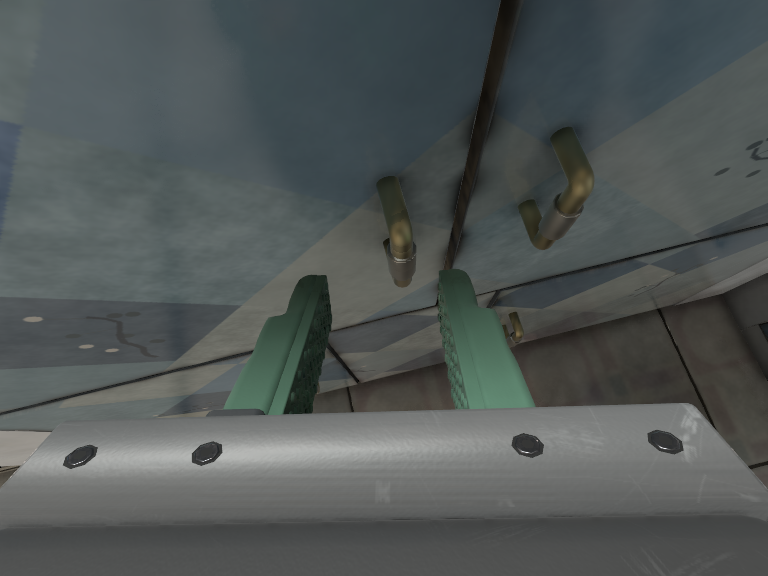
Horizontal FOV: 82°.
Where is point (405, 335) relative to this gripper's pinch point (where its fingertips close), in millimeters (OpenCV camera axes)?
(23, 48, 311)

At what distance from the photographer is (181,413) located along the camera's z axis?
583 millimetres

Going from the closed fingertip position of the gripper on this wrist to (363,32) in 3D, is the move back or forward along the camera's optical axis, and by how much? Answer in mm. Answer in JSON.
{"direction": "back", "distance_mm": 46}

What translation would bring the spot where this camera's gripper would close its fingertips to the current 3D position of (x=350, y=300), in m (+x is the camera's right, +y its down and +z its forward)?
(-0.024, 0.006, 0.156)

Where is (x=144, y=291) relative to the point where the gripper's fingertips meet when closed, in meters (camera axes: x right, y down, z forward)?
(-0.124, -0.001, 0.065)

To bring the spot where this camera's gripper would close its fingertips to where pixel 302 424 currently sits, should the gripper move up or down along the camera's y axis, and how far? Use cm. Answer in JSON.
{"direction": "down", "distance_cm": 2.0}

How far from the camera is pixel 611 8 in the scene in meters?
0.130

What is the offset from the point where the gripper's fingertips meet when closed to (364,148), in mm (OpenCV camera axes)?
(-7, -55, -1)

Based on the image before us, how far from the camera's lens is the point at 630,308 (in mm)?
665

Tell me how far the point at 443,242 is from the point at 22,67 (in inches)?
7.89

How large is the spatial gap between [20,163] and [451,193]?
6.34 inches

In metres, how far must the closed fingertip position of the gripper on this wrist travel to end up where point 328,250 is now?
0.081

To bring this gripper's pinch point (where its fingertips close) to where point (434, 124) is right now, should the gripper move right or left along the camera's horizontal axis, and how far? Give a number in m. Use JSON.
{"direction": "right", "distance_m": 0.018}

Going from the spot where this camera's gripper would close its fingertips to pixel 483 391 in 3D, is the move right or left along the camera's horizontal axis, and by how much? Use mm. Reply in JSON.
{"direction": "right", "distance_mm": 22}

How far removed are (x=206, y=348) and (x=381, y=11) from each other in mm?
294

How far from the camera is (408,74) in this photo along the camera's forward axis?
13.5 centimetres

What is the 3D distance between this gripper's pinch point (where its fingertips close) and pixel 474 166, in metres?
0.078

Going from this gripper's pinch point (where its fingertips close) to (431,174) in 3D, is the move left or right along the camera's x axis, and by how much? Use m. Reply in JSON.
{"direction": "right", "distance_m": 0.021}

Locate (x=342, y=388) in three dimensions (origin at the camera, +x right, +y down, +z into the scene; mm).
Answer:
(-69, 168, 737)

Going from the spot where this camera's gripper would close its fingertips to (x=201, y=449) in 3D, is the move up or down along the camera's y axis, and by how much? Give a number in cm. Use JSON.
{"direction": "down", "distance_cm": 2.3}
